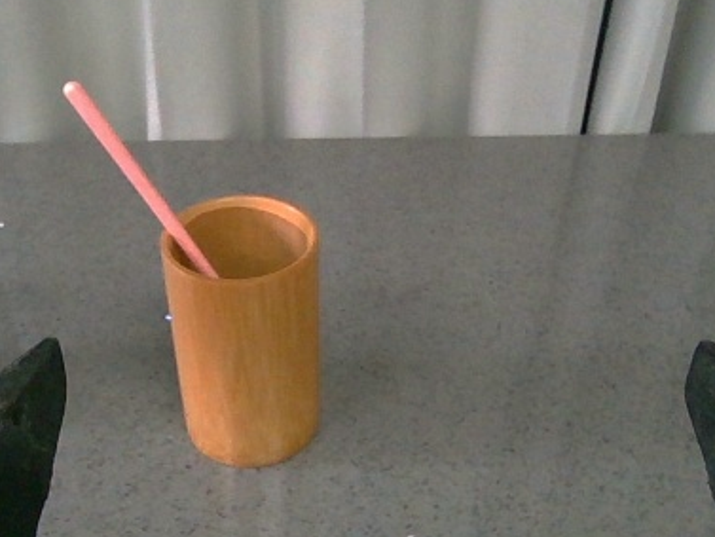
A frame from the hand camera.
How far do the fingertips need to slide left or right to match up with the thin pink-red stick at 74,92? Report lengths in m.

0.101 to the left

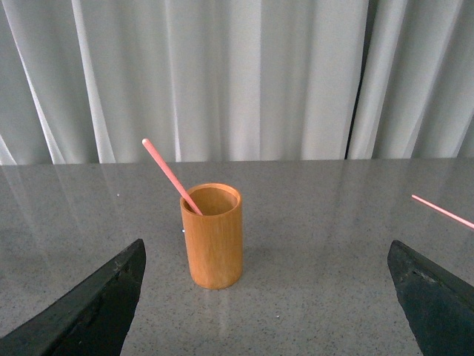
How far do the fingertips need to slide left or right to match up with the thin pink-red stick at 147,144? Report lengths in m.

0.104 to the left

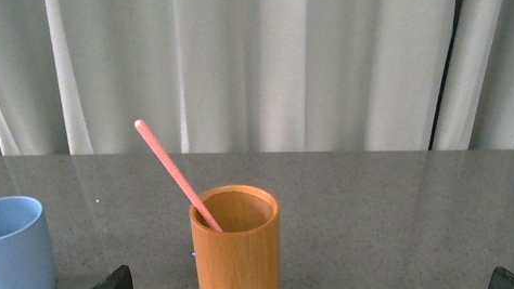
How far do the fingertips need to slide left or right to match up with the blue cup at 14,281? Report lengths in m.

0.252 to the left

